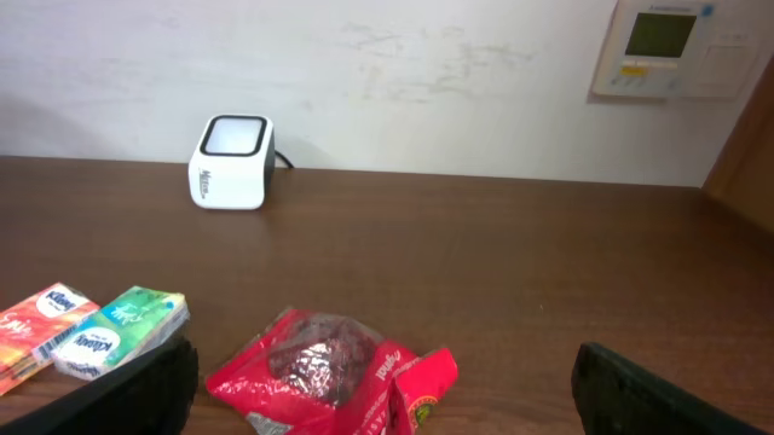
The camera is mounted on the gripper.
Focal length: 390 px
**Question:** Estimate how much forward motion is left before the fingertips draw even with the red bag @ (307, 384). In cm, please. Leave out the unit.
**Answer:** 10.6

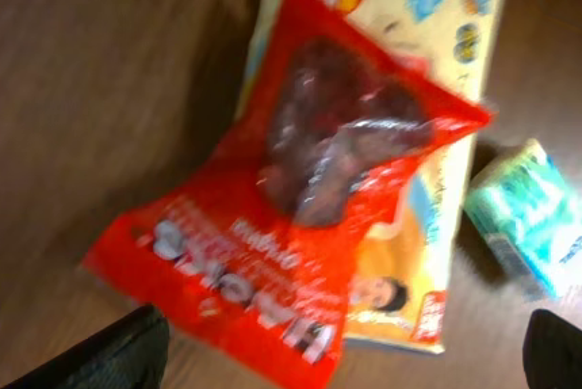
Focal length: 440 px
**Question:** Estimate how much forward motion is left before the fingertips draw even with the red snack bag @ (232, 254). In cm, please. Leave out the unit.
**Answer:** 7.3

